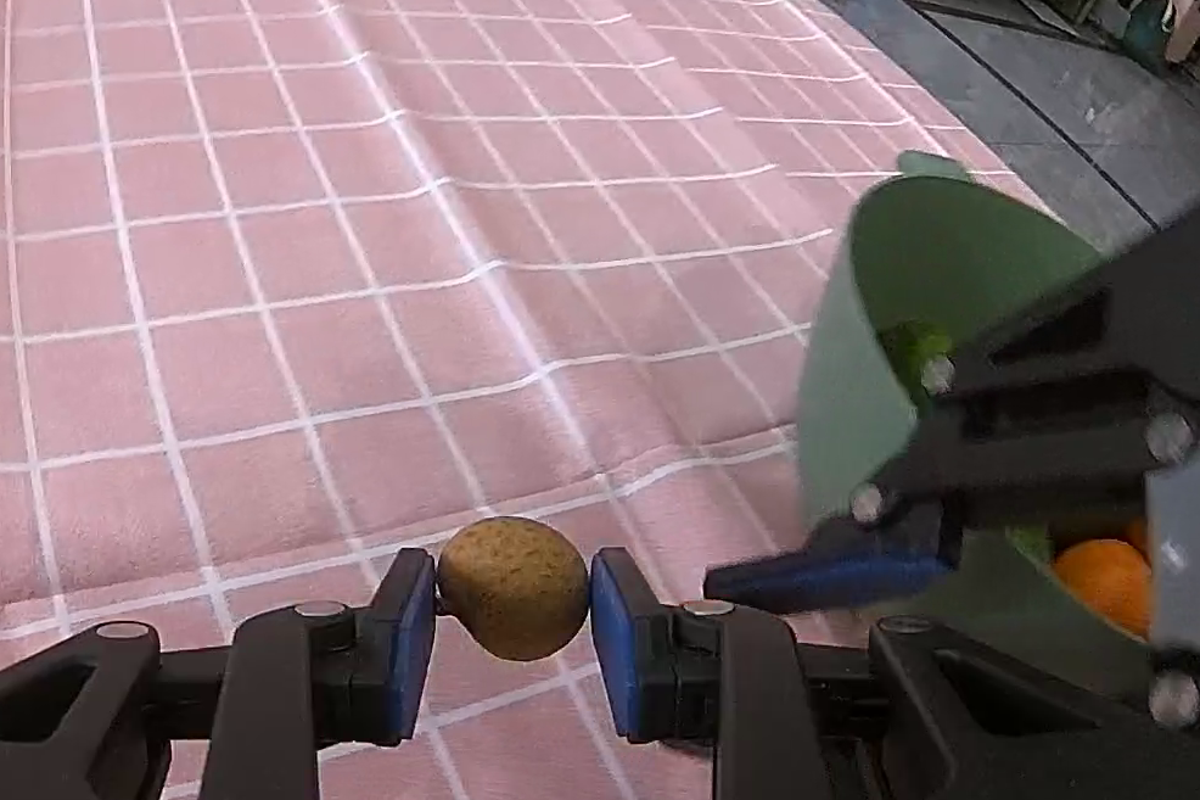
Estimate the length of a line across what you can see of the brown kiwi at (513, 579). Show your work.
Physical span ≈ 2.6 cm
Edges: (513, 516), (513, 660)
Span in the image = 660 - 516 = 144 px
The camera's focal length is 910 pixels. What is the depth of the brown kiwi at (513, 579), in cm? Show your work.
Depth = focal length × physical span / span in the image = 910 × 2.6 / 144 = 16.4 cm
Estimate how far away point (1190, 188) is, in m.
2.012
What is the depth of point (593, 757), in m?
0.203
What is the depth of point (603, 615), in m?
0.138
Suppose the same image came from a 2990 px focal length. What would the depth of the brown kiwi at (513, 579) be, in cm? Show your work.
Depth = focal length × physical span / span in the image = 2990 × 2.6 / 144 = 54.0 cm
